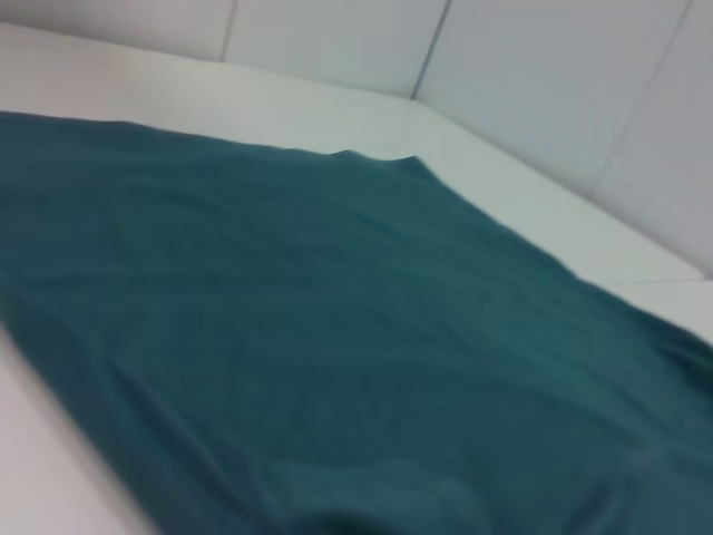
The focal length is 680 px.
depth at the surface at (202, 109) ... 0.735 m
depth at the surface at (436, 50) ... 1.194 m
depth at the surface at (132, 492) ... 0.263 m
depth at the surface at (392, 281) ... 0.510 m
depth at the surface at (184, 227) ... 0.472 m
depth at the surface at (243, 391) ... 0.337 m
